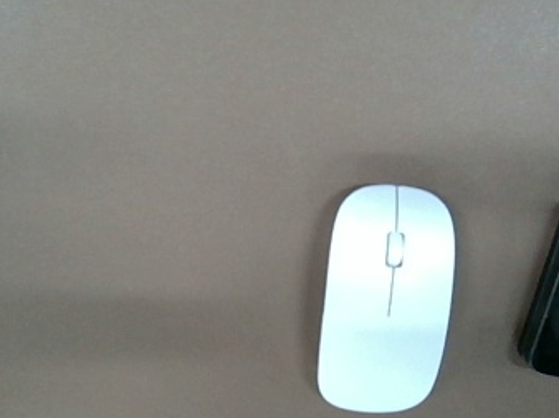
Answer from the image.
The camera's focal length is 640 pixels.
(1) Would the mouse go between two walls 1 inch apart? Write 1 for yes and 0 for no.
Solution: 0
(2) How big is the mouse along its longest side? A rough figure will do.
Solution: 4 inches
